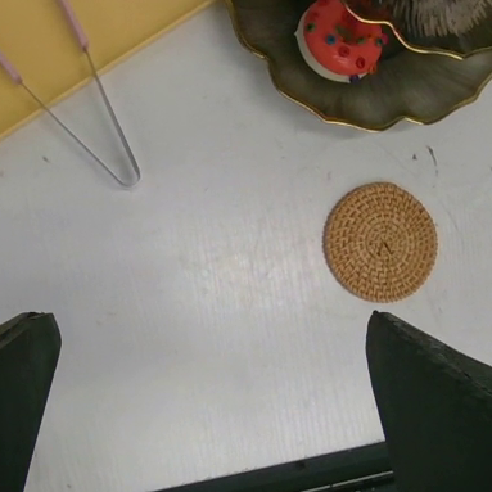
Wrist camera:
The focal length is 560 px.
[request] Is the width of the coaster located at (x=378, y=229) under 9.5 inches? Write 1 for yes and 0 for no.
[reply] 1
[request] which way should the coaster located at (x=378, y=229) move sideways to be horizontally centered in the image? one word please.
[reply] left
